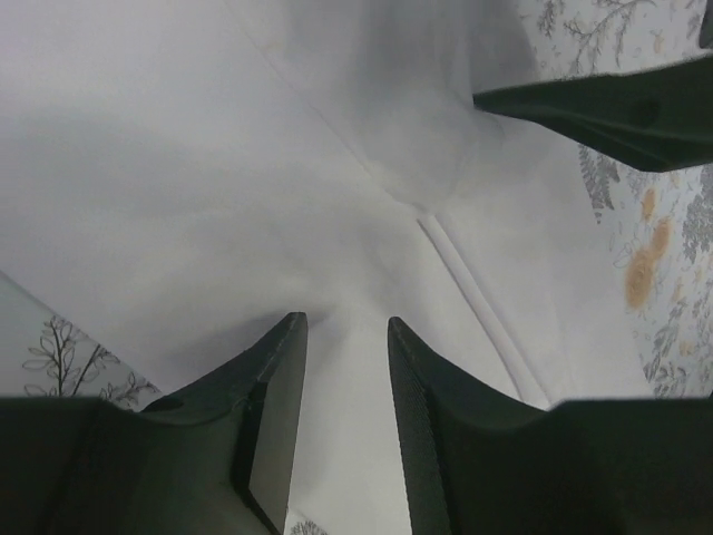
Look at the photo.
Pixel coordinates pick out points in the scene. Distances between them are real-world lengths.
The direct distance between the spot at (406, 190) and the spot at (618, 116) works out to 8 cm.
Measured from the camera, the spot at (107, 210) is 13 cm away.
The picture puts the spot at (406, 190) at a depth of 19 cm.
The spot at (257, 449) sits 7 cm from the camera.
Of the spot at (618, 116) and the spot at (544, 401), the camera is closer to the spot at (618, 116).
Looking through the camera, the spot at (686, 266) is about 37 cm away.
